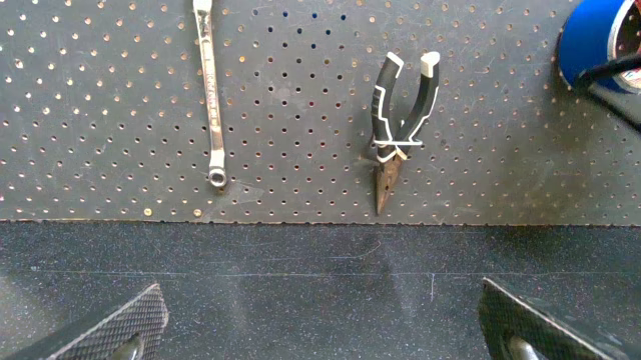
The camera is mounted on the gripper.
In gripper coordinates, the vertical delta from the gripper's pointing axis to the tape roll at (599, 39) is 2 in up.
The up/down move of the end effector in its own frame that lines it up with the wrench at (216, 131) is 1 in down.
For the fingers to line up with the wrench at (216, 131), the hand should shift 4 in to the left.
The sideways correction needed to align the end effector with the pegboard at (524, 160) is 8 in to the right.
